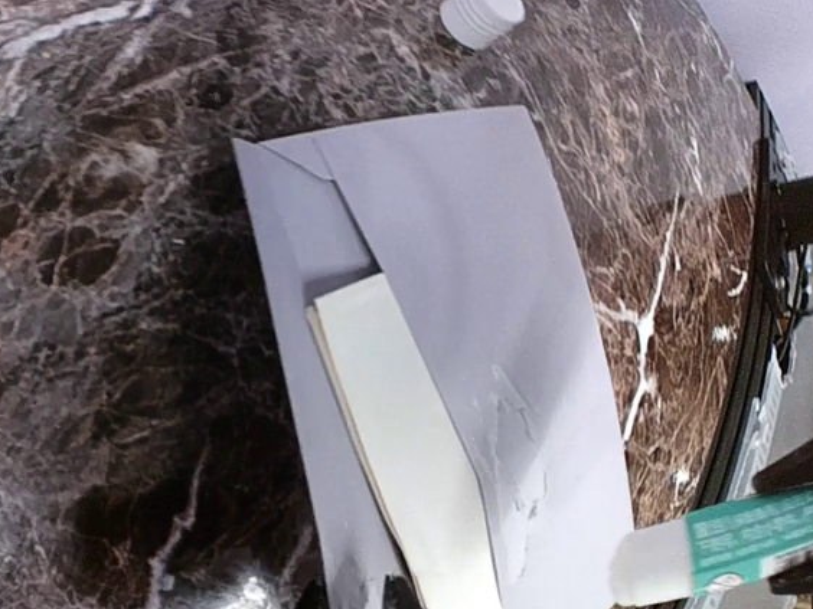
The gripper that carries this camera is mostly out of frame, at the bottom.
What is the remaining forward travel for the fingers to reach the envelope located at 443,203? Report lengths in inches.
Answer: It's 3 in.
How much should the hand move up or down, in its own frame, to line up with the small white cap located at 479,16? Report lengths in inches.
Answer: The gripper should go 5 in up.
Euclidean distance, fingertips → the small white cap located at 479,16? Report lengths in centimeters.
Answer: It's 18 cm.
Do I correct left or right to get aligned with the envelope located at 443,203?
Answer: For the envelope located at 443,203, it's right.
